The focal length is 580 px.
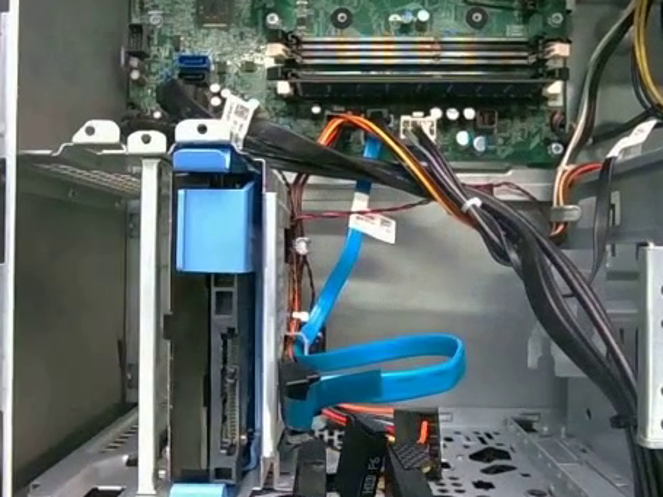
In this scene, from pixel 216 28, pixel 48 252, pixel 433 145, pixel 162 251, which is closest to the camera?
pixel 162 251

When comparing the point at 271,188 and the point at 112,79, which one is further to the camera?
the point at 112,79

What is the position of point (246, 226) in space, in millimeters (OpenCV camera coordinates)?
(-27, -7, 184)

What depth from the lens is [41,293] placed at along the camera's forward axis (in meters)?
0.228

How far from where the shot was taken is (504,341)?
0.336 meters

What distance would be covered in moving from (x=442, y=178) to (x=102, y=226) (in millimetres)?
175

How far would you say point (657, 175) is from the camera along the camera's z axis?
8.97 inches

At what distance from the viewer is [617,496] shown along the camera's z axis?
23.3 centimetres

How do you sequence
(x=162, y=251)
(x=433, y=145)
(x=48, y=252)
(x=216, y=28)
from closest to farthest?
(x=162, y=251), (x=48, y=252), (x=433, y=145), (x=216, y=28)

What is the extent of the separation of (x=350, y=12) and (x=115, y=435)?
0.817 ft

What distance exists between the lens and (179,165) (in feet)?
0.579

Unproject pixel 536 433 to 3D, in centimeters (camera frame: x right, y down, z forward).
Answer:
(11.4, 10.3, 32.2)

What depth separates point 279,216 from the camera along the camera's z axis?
0.662 feet

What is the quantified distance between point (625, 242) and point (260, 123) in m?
0.168

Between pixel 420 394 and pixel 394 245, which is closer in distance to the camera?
pixel 420 394

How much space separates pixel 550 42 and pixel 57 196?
0.258 meters

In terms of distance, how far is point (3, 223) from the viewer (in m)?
0.172

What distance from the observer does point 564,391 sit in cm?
33.3

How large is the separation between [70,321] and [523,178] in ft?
0.810

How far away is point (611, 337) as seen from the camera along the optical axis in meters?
0.216

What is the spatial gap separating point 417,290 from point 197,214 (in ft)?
0.609

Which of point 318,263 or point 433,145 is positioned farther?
point 318,263

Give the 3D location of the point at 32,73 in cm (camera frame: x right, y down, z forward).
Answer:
(-10.7, -6.3, 20.4)
